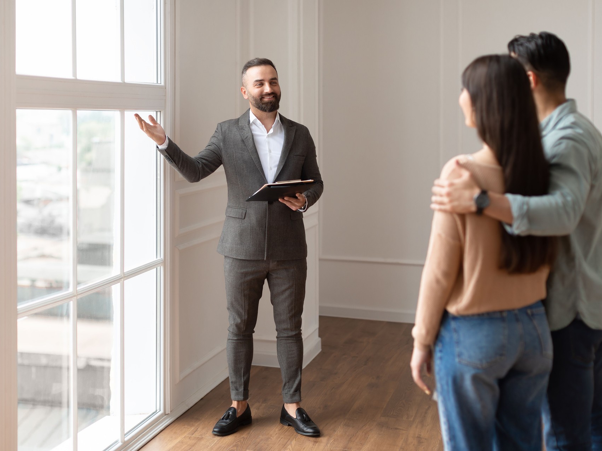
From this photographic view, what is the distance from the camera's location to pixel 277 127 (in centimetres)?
283

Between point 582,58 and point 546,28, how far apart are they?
1.07ft

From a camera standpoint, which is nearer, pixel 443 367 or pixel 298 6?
pixel 443 367

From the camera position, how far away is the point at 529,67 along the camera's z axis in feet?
5.14

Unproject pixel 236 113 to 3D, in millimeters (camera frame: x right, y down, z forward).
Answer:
(-377, -655, 3552)

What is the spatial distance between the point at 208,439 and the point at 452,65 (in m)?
3.16

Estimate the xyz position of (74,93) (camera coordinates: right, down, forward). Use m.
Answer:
(-0.81, -0.48, 2.18)

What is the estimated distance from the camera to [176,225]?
292cm

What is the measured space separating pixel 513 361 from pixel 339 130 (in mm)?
3583

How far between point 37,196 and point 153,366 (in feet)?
3.75

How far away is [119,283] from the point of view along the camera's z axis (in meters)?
2.54

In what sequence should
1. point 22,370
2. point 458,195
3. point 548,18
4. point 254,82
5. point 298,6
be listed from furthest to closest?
point 548,18 > point 298,6 > point 254,82 > point 22,370 > point 458,195

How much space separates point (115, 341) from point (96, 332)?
0.16 metres

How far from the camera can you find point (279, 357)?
2927 millimetres

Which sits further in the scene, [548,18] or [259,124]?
[548,18]

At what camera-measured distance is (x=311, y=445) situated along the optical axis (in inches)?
107

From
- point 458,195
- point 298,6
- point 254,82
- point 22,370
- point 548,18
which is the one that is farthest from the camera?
point 548,18

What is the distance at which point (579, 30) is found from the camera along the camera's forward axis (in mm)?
4224

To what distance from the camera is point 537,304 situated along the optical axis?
1.47 meters

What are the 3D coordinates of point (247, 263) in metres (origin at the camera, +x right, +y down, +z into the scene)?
(-0.24, 0.17, 2.78)

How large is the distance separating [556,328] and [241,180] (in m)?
1.58

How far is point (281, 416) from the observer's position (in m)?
2.94
